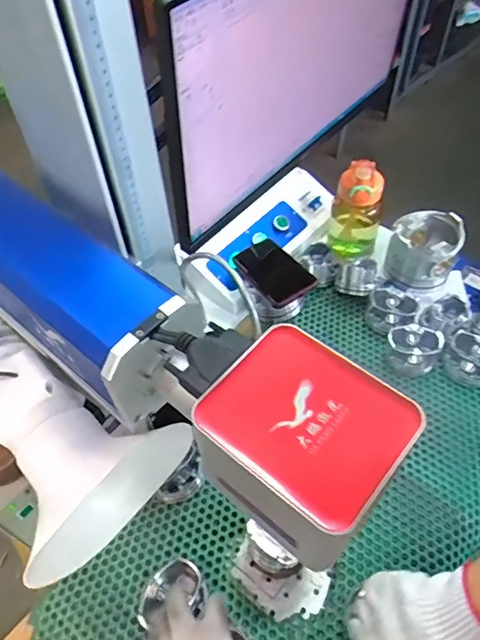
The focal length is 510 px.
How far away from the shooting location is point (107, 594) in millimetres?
593

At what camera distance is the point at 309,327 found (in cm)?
84.3

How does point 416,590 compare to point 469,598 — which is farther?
point 416,590

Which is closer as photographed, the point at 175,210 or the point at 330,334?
the point at 175,210

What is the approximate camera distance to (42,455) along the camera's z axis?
44.9 cm

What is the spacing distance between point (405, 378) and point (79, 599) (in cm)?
52.6

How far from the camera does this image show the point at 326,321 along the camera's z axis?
84.5 centimetres

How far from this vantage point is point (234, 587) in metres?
0.598

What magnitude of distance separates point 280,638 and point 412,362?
40.5 cm

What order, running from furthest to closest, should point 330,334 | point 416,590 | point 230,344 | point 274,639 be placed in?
point 330,334, point 274,639, point 416,590, point 230,344

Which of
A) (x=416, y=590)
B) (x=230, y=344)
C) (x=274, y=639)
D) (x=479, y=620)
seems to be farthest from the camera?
(x=274, y=639)

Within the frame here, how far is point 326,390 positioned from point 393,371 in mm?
479

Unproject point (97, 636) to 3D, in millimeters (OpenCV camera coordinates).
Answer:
(-158, 352, 570)

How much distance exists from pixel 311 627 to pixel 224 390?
394mm

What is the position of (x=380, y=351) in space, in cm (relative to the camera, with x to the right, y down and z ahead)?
(22.0, 5.0, 80.0)

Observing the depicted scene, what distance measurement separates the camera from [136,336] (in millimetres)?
381

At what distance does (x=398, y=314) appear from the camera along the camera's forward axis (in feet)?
2.632

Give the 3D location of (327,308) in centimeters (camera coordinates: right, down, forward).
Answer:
(14.7, -1.9, 85.9)

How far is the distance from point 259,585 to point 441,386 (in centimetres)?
38.4

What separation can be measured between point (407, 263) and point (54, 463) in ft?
2.188

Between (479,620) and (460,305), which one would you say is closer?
(479,620)

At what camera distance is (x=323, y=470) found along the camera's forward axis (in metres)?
0.298

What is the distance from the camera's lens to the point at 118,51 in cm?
40.8
